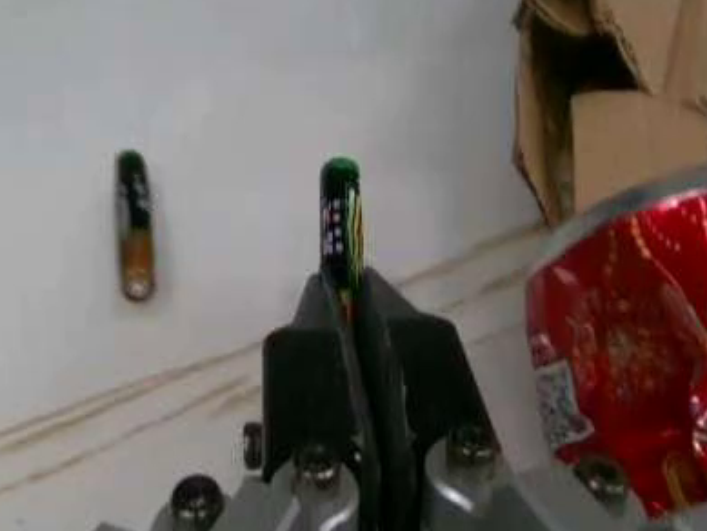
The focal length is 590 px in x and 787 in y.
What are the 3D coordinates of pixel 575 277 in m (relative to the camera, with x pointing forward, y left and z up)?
(0.112, -0.040, -0.002)

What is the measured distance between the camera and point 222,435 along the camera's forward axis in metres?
0.134

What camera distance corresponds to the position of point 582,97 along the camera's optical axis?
145mm

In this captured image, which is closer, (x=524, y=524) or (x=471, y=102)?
(x=524, y=524)

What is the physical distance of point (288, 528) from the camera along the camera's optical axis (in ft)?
0.248

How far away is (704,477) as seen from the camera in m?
0.104

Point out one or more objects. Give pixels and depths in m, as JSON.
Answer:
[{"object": "small dark battery", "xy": [337, 217], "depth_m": 0.140}, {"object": "red foil wrapper", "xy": [698, 371], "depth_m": 0.103}]

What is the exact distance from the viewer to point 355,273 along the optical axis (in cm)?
14.0

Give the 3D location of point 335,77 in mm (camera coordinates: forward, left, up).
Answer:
(202, 7, 48)

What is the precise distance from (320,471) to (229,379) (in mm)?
62

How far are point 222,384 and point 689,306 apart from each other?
0.316 ft

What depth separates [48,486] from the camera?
0.419 feet

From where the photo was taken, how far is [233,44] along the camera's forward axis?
0.708 feet

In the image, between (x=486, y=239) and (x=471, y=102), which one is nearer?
(x=486, y=239)

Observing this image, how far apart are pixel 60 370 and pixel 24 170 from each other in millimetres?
69

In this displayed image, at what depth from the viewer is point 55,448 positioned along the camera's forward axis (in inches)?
5.23

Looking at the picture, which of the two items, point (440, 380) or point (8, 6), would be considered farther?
point (8, 6)
